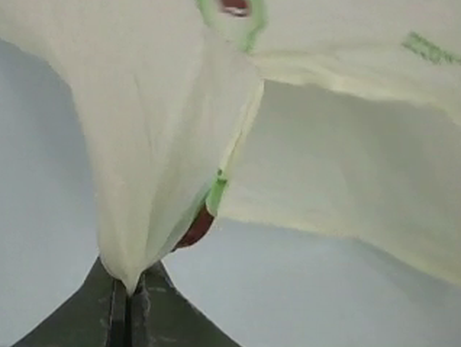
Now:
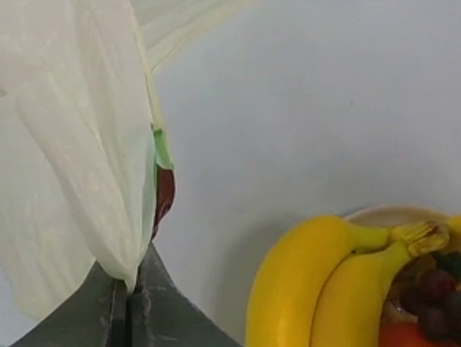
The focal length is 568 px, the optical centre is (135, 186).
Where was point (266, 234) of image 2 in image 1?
out of view
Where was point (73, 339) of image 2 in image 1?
on the gripper
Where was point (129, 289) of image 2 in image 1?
on the gripper
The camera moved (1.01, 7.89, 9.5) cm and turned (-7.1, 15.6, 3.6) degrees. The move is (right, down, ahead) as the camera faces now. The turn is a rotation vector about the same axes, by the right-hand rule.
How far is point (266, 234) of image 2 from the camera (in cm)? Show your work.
Same point in image 1: out of view, so can't triangulate
Estimated depth ~ 38.4 cm
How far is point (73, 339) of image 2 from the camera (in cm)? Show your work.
Same point in image 1: it moves with the camera, so can't triangulate
Estimated depth ~ 8.5 cm
